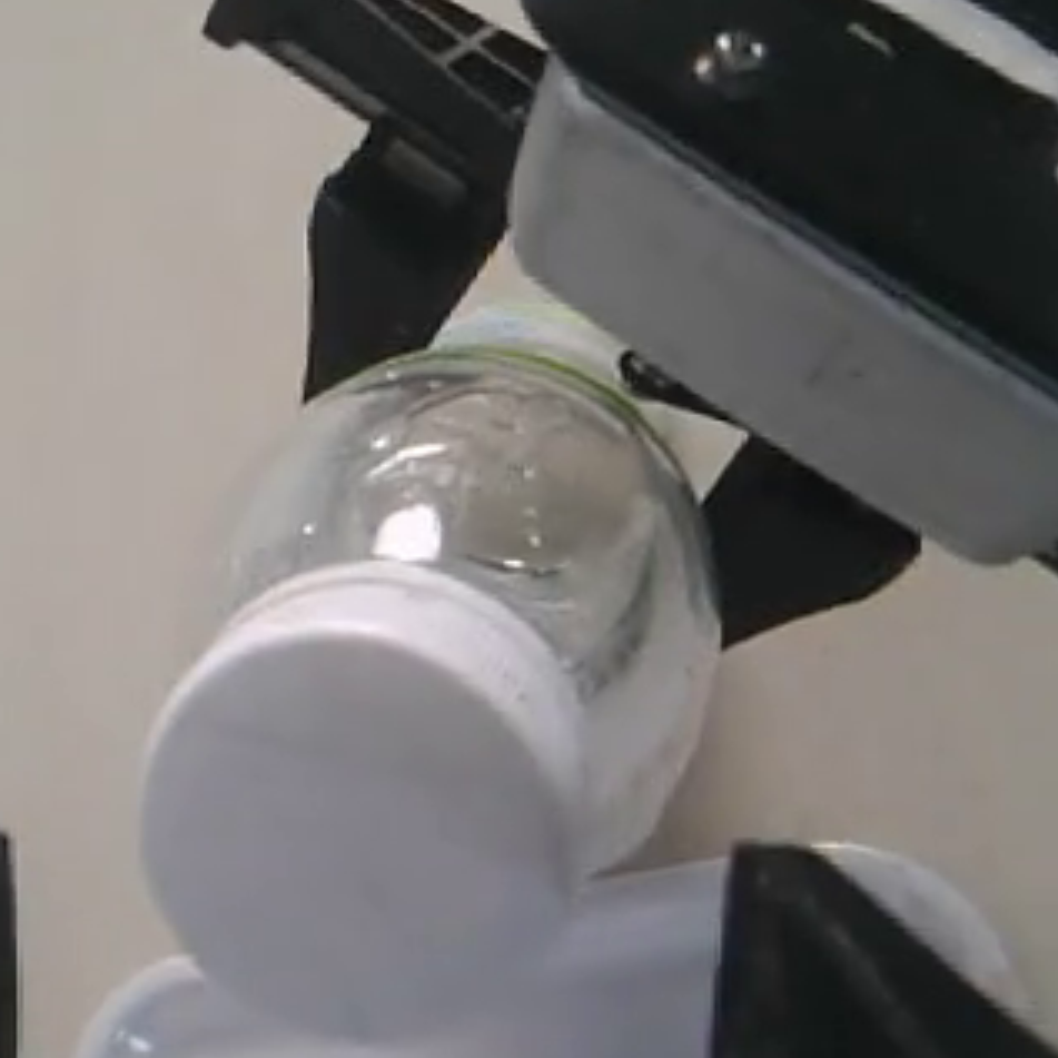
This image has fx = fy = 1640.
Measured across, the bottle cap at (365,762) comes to 4 cm.
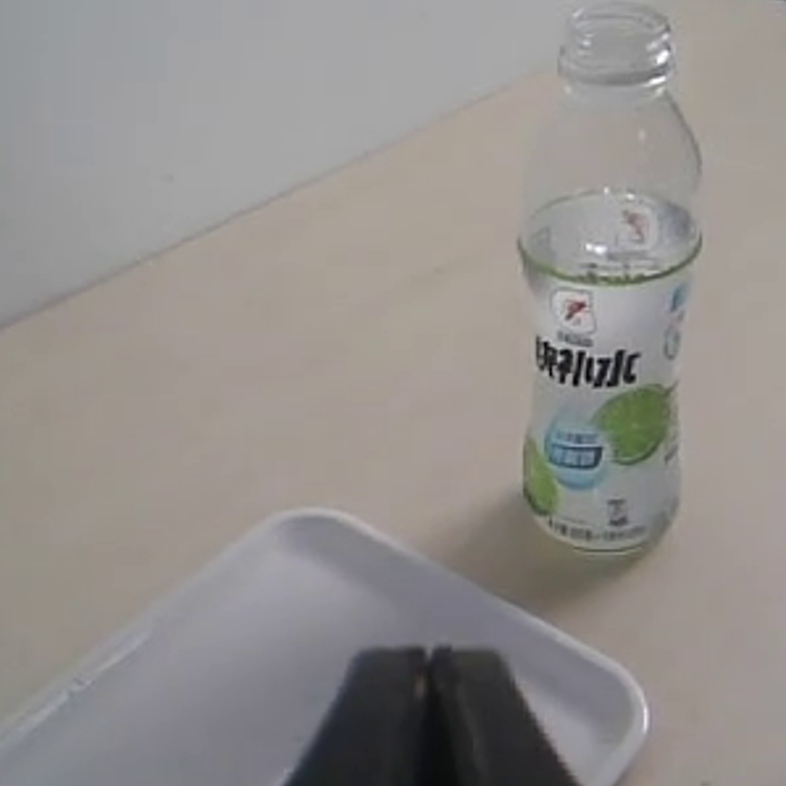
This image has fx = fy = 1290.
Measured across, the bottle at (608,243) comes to 6 cm.
